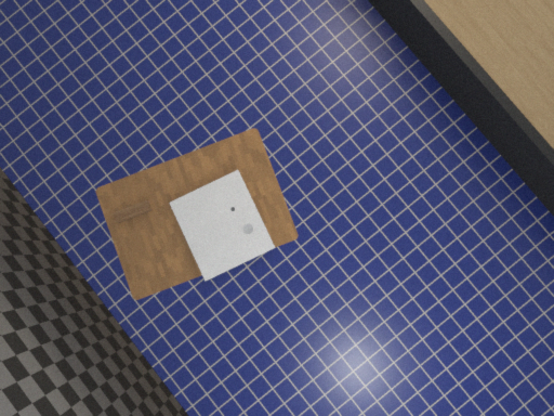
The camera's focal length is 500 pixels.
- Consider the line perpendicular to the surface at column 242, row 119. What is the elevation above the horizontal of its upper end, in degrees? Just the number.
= 90
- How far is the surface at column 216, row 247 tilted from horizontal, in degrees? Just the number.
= 0
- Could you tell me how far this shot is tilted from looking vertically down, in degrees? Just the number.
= 5
